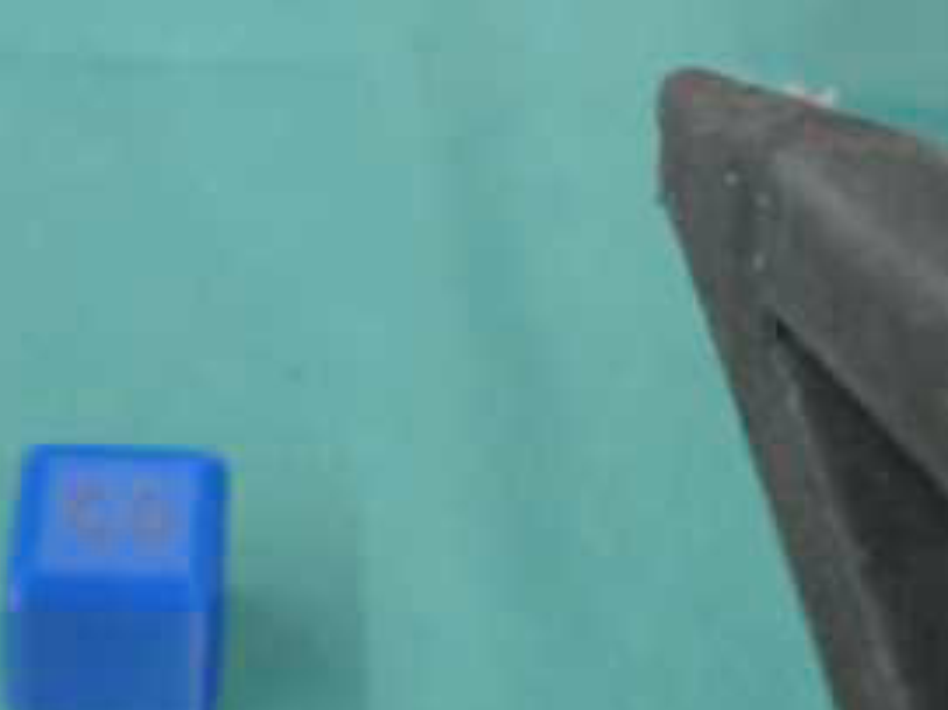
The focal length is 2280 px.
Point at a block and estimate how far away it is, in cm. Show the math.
Pixel: (113, 582)
Endpoints: (7, 582), (224, 590)
Apparent span = sqrt((224 - 7)^2 + (590 - 582)^2) = 217 px
Real span: about 3.9 cm
Depth = focal length * real span / apparent span = 2280 * 3.9 / 217 = 41.0 cm
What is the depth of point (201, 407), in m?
0.498
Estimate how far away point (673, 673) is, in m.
0.456
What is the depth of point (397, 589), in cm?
46.6
